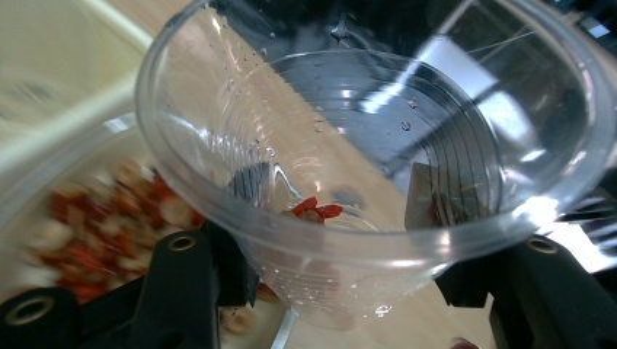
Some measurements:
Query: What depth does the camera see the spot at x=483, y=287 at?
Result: ~73 mm
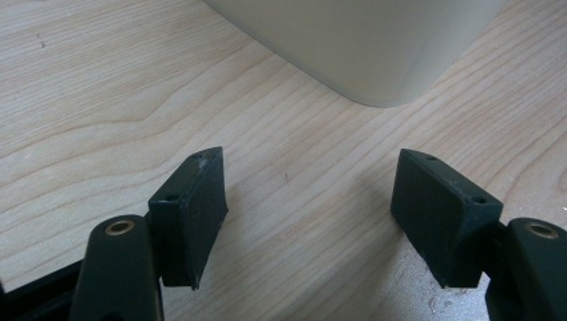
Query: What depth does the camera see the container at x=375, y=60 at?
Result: ~107 mm
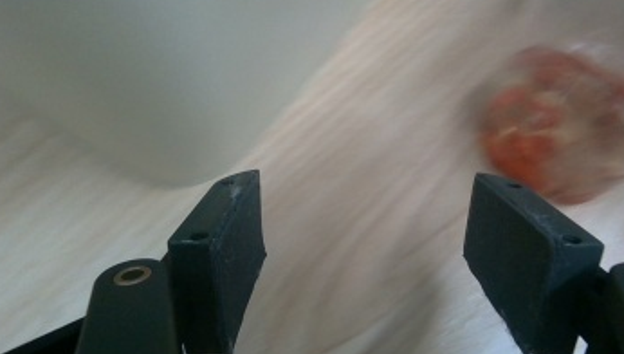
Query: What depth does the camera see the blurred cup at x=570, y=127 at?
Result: ~131 mm
